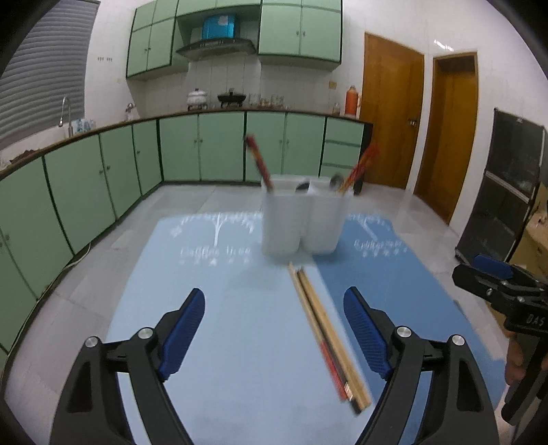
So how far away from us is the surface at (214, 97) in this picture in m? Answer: 2.00
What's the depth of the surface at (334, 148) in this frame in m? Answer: 1.81
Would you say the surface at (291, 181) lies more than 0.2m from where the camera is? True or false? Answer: true
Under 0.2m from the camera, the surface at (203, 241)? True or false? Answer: false
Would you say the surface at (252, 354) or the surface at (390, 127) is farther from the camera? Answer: surface at (390, 127)
